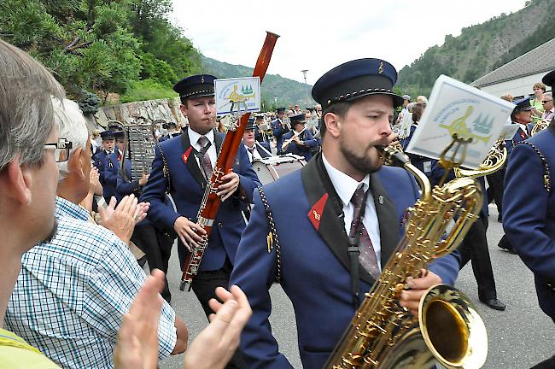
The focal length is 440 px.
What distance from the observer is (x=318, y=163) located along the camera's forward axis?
2.12m

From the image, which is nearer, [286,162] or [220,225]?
[220,225]

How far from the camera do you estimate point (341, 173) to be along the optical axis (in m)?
2.03

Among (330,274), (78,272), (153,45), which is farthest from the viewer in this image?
(153,45)

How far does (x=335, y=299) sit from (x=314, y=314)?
0.38ft

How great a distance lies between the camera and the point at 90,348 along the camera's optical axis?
60.4 inches

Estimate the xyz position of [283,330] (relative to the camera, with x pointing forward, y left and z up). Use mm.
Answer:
(4445, -65, -1488)

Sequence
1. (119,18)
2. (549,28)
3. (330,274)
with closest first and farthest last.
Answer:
1. (330,274)
2. (119,18)
3. (549,28)

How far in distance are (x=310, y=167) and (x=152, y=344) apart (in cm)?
129

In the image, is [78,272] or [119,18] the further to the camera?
[119,18]

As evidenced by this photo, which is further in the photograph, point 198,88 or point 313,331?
point 198,88

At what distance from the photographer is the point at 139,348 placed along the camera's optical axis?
0.97m

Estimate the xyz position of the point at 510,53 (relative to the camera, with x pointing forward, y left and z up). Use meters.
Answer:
(75.19, -40.00, 22.53)

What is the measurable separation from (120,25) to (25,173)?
12387 millimetres

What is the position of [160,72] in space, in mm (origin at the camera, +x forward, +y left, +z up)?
(36438, 9780, 9354)

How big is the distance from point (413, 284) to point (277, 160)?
5.23 m

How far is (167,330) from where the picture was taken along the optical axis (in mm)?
1640

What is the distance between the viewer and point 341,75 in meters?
2.06

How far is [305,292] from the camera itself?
1894 millimetres

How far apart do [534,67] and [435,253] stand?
50.6 m

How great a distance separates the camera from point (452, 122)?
5.09ft

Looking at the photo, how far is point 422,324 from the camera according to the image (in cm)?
163

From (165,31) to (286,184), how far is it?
1774 inches
